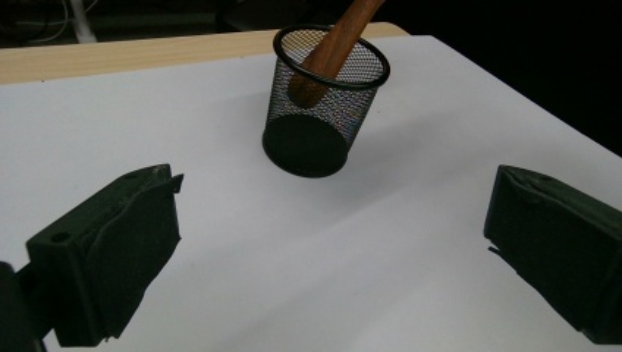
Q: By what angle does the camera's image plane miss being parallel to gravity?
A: 46 deg
